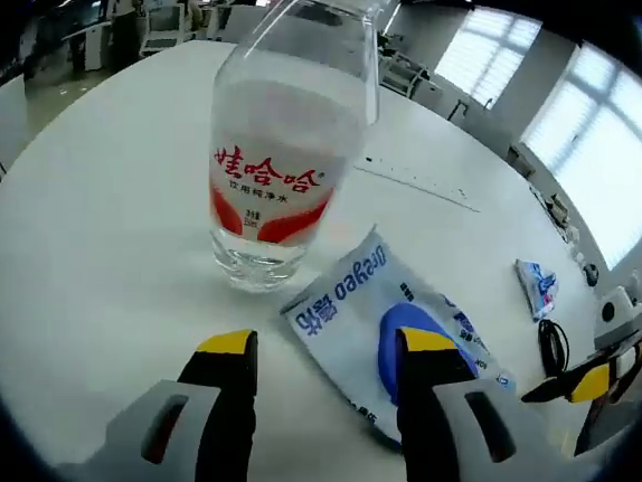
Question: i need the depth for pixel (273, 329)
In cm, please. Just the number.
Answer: 13.8

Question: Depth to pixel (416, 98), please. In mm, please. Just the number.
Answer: 2555

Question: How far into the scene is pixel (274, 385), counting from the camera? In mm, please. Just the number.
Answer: 117

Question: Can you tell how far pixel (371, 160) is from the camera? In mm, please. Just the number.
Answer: 300

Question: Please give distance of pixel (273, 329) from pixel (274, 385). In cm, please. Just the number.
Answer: 3.6

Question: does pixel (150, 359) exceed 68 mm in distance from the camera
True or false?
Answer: true

